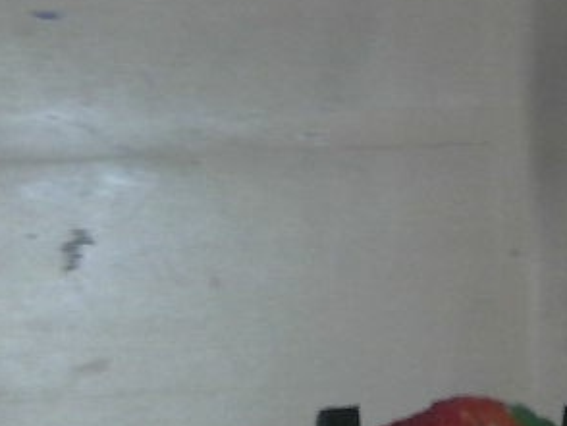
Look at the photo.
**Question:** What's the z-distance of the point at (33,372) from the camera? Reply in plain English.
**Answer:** The point at (33,372) has a depth from the camera of 10 in.

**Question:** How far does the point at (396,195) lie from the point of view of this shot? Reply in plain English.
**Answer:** The camera depth at the point at (396,195) is 9 in.

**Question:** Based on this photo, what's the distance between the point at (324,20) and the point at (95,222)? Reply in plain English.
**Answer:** The point at (324,20) and the point at (95,222) sit about 3 in from each other.

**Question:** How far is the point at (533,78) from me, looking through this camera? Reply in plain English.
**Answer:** The camera depth at the point at (533,78) is 9 in.

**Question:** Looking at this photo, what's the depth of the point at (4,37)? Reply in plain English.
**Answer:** The distance from the camera to the point at (4,37) is 9 in.

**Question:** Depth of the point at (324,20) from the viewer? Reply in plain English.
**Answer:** The point at (324,20) lies at roughly 9 in from the camera.

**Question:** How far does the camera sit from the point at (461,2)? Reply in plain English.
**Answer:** The point at (461,2) has a depth from the camera of 8 in.

